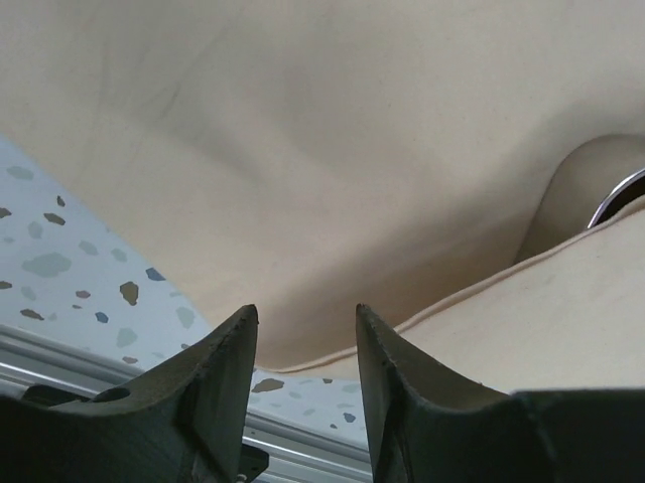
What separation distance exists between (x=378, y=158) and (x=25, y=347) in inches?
10.33

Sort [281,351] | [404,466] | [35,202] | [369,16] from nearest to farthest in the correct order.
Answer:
1. [404,466]
2. [369,16]
3. [35,202]
4. [281,351]

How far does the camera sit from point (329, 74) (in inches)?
6.75

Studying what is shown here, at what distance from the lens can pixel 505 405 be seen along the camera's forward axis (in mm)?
35

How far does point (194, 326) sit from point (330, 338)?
0.090 metres

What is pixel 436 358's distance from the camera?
206 millimetres

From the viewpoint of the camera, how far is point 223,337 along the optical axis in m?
0.106

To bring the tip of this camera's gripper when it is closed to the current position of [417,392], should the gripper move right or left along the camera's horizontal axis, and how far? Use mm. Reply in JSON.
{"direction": "right", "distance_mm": 24}

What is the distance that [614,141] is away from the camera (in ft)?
0.625

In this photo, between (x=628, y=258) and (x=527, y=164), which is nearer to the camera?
(x=628, y=258)

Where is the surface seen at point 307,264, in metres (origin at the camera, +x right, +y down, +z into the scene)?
(-0.012, 0.011, 0.230)

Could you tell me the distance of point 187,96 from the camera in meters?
0.173

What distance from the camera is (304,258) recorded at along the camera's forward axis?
8.96 inches

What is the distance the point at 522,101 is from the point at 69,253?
0.822 ft

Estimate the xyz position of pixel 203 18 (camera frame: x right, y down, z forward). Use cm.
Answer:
(-5.1, -9.1, 15.7)

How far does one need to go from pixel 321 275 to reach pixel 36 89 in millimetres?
164

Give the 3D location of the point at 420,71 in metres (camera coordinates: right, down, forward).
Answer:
(0.040, -0.076, 0.172)

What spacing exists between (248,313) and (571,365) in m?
0.195

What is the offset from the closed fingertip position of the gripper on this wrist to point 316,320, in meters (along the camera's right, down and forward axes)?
(0.000, 0.025, 0.108)

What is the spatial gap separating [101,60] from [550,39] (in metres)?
0.192

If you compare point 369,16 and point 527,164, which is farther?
point 527,164

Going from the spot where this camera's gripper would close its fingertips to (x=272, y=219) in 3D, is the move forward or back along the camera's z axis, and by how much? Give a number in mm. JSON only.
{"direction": "forward", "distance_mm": 63}

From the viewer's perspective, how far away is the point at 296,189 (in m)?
0.202

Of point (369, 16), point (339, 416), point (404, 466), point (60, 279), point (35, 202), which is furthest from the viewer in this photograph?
point (339, 416)

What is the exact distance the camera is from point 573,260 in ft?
0.581

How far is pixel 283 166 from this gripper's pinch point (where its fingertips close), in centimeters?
8.0

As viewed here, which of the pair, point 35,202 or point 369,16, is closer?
point 369,16
